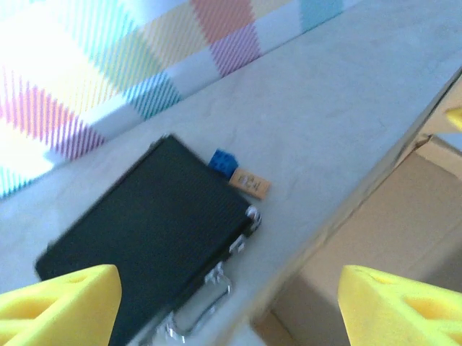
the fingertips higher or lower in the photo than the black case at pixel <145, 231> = lower
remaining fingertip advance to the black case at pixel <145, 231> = 25.7 cm
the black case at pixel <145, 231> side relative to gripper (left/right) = left
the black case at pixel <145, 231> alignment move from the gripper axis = 11.6 cm left, then 17.6 cm down
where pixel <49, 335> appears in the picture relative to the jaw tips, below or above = below
